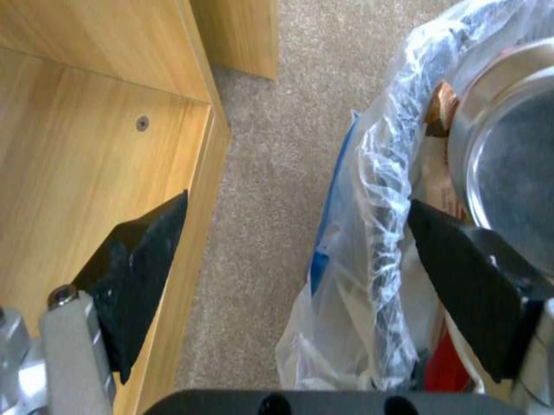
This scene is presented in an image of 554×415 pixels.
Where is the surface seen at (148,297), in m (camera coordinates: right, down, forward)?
(-0.041, 0.021, 0.091)

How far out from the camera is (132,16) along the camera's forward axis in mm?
237

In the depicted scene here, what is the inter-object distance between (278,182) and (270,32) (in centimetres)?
14.6

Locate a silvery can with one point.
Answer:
(508, 173)

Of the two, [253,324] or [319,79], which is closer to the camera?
[253,324]

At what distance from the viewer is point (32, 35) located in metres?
0.303

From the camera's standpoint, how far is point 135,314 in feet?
0.273

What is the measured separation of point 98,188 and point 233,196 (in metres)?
0.161

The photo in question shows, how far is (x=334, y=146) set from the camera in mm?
400

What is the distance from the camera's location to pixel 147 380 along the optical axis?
0.274m

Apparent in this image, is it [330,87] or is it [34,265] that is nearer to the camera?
[34,265]

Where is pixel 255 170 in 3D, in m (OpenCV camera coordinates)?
(-0.028, -0.041, 0.398)

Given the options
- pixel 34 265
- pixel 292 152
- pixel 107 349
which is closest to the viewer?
pixel 107 349

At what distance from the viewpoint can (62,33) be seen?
287 mm

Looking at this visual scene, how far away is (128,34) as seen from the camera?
258 millimetres

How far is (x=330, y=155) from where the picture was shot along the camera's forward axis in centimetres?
39.8

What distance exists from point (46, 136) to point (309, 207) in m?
0.321

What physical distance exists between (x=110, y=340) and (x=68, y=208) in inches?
11.47
